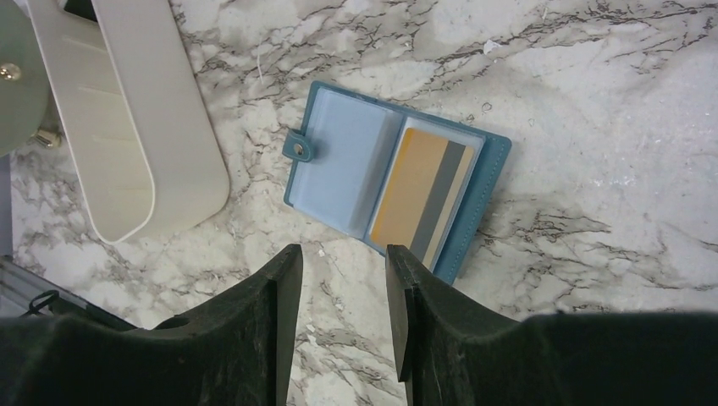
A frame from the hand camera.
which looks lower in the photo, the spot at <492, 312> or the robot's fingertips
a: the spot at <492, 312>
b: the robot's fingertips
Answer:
a
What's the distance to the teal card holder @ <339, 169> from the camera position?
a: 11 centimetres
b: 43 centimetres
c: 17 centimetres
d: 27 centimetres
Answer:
d
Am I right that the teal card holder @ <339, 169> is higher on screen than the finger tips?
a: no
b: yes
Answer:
b
